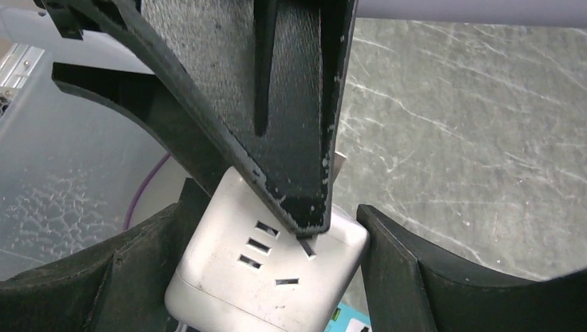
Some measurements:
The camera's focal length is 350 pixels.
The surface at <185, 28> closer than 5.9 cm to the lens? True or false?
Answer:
false
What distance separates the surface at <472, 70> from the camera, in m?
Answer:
0.483 m
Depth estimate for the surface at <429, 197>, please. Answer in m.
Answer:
0.414 m
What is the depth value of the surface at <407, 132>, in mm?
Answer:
456 mm
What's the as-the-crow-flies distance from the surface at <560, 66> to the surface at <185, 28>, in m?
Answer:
0.547 m
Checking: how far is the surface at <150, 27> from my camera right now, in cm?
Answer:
8.3 cm
